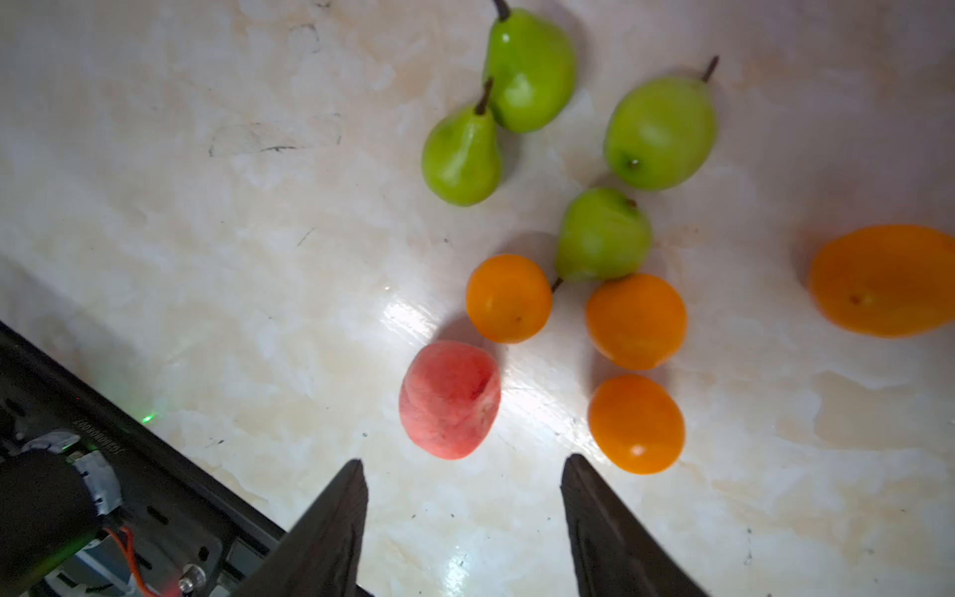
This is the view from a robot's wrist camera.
<question>If I jog the gripper right, will it be heading toward the orange ball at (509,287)?</question>
<answer>yes</answer>
<question>In the displayed image, does the orange ball lie down or up relative to the peach?</question>
<answer>up</answer>
<question>Will moving the gripper forward by 5 cm overshoot the peach at the fingertips?</question>
<answer>yes</answer>
